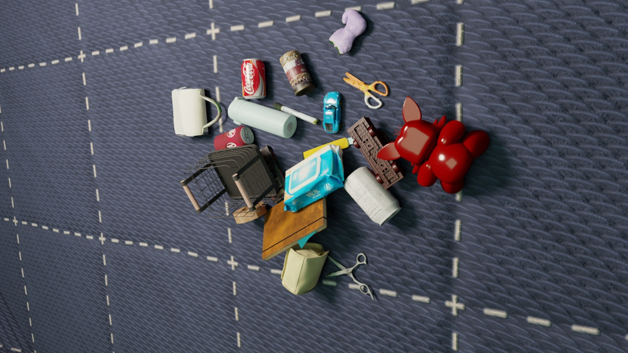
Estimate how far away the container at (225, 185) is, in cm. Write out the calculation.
Edges: (184, 191), (282, 173)
Physical size across the view ~ 27.9 cm
Size in the image = sqrt((282 - 184)**2 + (191 - 173)**2) = 100 px
Focal length ~ 450 px
Depth = focal length * physical size / size in the image = 450 * 27.9 / 100 = 125.5 cm
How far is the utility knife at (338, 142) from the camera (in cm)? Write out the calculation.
Edges: (303, 156), (353, 140)
Physical size across the view ~ 13.6 cm
Size in the image = sqrt((353 - 303)**2 + (156 - 140)**2) = 52 px
Depth = focal length * physical size / size in the image = 450 * 13.6 / 52 = 117.7 cm
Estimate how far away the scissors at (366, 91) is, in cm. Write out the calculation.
Edges: (342, 79), (389, 91)
Physical size across the view ~ 11.7 cm
Size in the image = sqrt((389 - 342)**2 + (91 - 79)**2) = 49 px
Depth = focal length * physical size / size in the image = 450 * 11.7 / 49 = 107.4 cm
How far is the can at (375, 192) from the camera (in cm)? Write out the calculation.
Edges: (351, 173), (391, 218)
Physical size across the view ~ 14.6 cm
Size in the image = sqrt((391 - 351)**2 + (218 - 173)**2) = 60 px
Depth = focal length * physical size / size in the image = 450 * 14.6 / 60 = 109.5 cm
